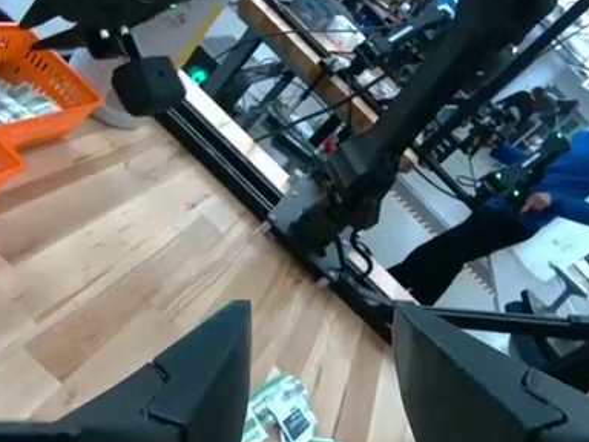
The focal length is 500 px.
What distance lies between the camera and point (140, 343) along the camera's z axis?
407mm

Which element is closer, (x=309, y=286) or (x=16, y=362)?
(x=16, y=362)

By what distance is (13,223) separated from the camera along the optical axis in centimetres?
40.0

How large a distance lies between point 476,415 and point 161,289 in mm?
427

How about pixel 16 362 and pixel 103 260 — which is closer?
pixel 16 362

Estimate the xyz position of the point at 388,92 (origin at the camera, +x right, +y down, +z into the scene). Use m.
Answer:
(0.322, -0.437, 1.737)

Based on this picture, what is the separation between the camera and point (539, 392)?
6.6cm

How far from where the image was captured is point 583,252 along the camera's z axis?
4363mm

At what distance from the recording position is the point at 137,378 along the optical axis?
0.069 metres

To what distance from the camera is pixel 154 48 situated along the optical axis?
53.3cm

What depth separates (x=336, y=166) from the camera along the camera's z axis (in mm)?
632

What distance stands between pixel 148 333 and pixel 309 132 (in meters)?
2.646

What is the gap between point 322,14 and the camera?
1909mm

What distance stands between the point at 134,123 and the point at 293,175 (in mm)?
292

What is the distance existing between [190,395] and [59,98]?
51.7 cm

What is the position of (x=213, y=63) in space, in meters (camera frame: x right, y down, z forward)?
(-0.307, -0.595, 1.908)

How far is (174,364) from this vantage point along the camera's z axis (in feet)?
0.241

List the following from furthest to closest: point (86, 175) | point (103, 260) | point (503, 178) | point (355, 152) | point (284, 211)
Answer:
point (503, 178), point (284, 211), point (355, 152), point (86, 175), point (103, 260)

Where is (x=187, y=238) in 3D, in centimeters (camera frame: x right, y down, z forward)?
(-11.8, 2.0, 54.5)

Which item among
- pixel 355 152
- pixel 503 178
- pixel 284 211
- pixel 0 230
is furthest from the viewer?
pixel 503 178

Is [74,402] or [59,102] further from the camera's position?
[59,102]

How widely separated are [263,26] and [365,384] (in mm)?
1283

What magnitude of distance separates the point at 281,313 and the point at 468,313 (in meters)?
0.265
